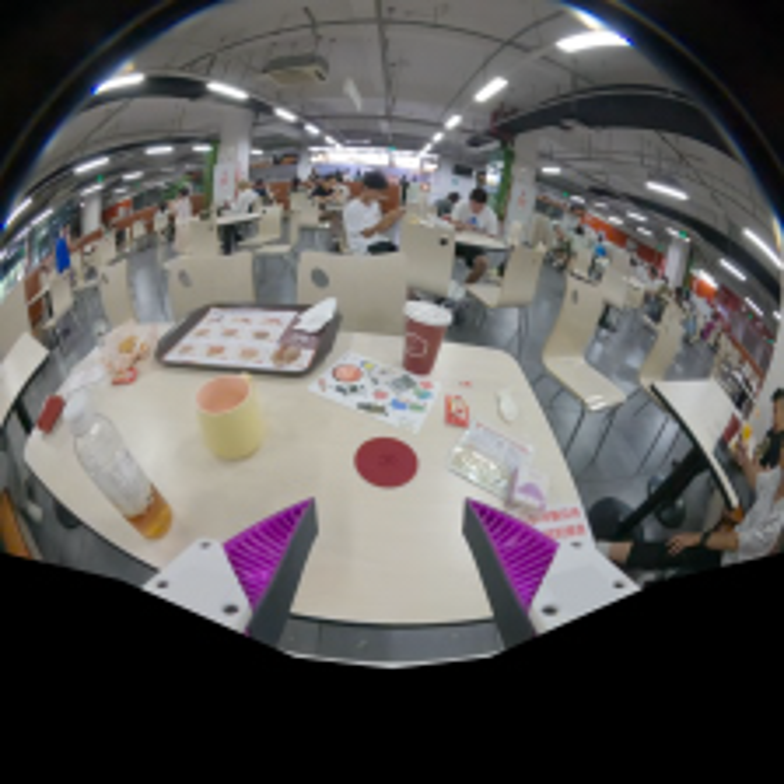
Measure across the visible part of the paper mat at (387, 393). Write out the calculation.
Physical span ≈ 21.7 cm
Opposite edges: (325, 370), (430, 409)
Apparent span = sqrt((430 - 325)^2 + (409 - 370)^2) = 112 px
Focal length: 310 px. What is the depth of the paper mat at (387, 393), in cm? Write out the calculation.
Distance = focal length * physical span / apparent span = 310 * 21.7 / 112 = 60.1 cm
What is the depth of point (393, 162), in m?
5.940
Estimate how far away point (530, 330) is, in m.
2.883
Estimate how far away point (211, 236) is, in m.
1.838
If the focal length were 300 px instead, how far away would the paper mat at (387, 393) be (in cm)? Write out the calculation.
Distance = focal length * physical span / apparent span = 300 * 21.7 / 112 = 58.1 cm
